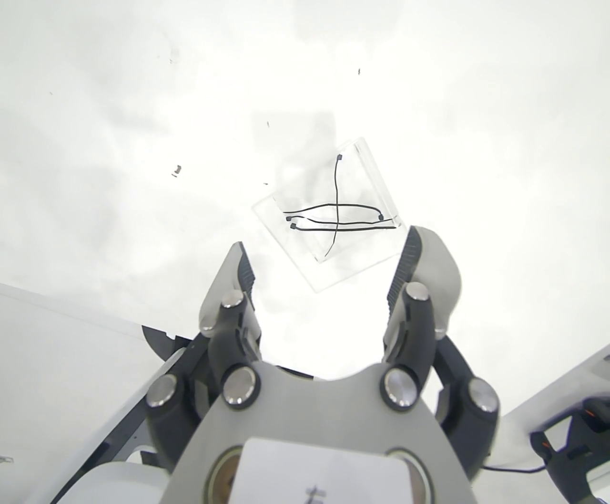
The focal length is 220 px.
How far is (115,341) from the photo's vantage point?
123.6 centimetres

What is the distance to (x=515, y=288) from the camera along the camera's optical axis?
228mm

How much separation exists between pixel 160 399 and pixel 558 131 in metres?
0.284

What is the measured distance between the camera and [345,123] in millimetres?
167

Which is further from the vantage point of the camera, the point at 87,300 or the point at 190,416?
the point at 87,300

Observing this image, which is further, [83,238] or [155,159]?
[83,238]

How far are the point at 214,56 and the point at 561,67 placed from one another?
0.802ft

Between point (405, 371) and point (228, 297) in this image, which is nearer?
point (405, 371)

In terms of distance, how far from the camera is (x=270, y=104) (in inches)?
6.42

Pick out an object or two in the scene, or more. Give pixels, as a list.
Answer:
- clear tray (357, 184)

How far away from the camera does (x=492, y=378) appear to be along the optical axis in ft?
0.955

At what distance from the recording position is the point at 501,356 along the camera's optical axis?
0.273m

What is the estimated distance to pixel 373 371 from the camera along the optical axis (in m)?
0.061

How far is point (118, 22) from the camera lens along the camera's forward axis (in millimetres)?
145

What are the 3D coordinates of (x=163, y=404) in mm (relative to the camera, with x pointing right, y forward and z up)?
(-48, 64, -51)

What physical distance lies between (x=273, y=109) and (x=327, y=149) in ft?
0.168

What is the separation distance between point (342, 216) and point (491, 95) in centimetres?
14.2

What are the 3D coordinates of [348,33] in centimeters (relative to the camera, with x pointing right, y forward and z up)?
(1.7, 14.4, 13.7)
